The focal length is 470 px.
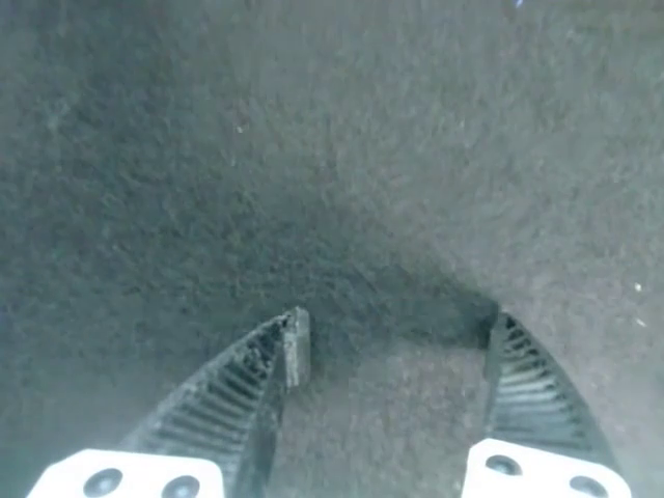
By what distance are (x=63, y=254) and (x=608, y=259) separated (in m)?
0.153

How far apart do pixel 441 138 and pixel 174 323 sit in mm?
91

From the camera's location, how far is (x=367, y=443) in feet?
0.446

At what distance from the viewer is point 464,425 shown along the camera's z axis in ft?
0.440

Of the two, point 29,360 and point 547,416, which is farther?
point 29,360

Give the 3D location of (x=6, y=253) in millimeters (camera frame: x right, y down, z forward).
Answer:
(-97, 1, 134)

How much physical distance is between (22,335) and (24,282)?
0.62 inches

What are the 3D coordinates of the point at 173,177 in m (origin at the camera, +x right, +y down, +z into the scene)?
(-0.048, -0.020, 0.130)

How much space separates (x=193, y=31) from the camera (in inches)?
4.92

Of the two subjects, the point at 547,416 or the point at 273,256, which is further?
the point at 273,256

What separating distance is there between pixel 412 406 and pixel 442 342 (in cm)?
2.0

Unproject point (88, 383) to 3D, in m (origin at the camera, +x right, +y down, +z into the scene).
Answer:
(-0.075, 0.039, 0.137)

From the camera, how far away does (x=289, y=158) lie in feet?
0.420

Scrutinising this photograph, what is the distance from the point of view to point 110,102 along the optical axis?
129 millimetres

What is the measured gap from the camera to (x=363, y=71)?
0.124 meters

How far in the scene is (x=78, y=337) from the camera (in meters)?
0.136

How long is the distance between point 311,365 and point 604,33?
4.73 inches

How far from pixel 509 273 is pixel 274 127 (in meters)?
0.076

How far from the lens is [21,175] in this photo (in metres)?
0.132

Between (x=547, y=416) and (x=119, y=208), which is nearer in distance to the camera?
(x=547, y=416)

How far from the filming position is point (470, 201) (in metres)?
0.127
